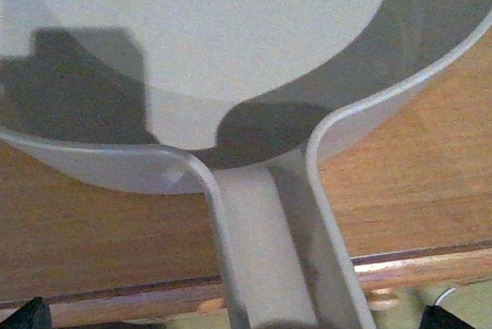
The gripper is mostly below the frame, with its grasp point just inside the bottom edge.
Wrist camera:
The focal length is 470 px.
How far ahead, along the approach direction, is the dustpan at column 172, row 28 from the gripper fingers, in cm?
The dustpan at column 172, row 28: 15.8 centimetres.
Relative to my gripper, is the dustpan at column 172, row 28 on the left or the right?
I'm going with left.
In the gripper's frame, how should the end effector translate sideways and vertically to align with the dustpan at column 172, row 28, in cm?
It's 1.8 centimetres left and 3.8 centimetres up in the gripper's frame.
